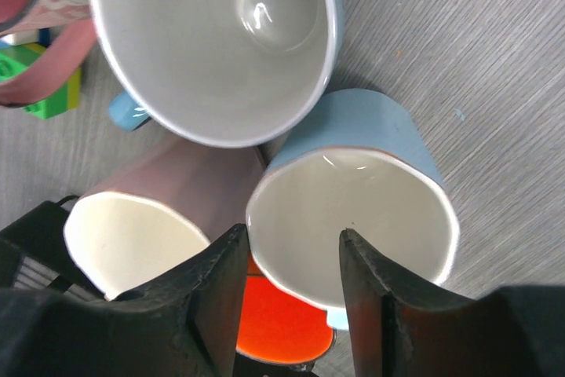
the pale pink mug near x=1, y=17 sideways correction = left by 4 inches
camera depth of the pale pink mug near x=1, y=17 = 4 inches
